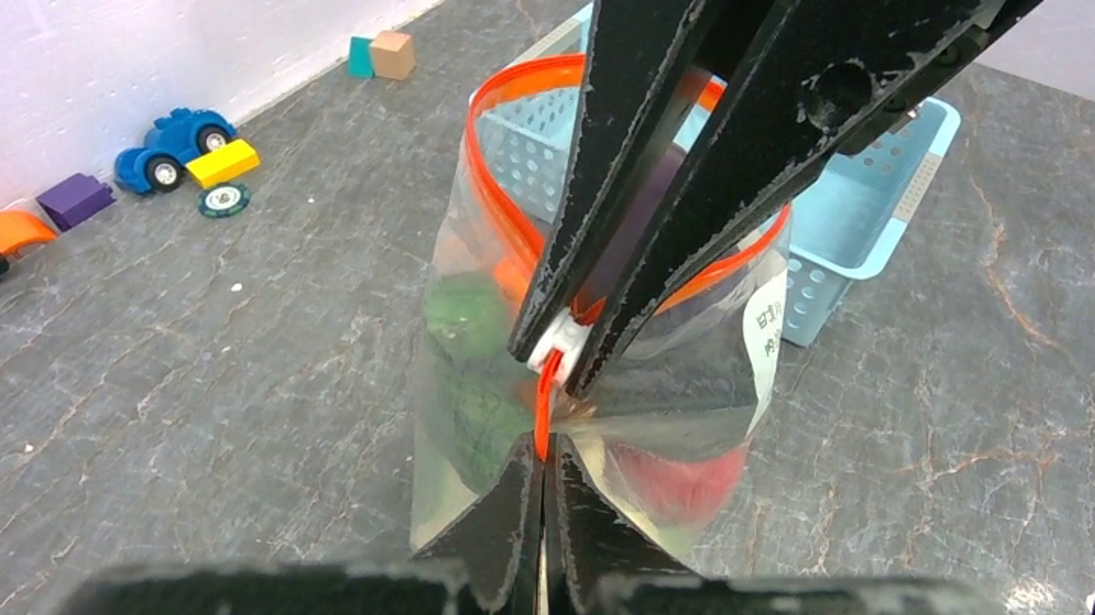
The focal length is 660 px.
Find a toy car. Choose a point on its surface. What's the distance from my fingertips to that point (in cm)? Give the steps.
Where the fingertips would meet: at (545, 448), depth ~ 14.9 cm
Toy car: at (192, 132), depth ~ 52.5 cm
Forward = object depth - fingertip depth = 52.5 - 14.9 = 37.6 cm
Right of the fingertips ~ -29.0 cm
Down from the fingertips ~ -20.7 cm
Straight-line distance = sqrt(forward**2 + right**2 + down**2) = sqrt(37.6**2 + (-29.0)**2 + (-20.7)**2) = 51.8 cm
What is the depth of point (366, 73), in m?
0.617
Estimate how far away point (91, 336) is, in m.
0.438
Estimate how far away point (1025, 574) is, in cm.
36.0
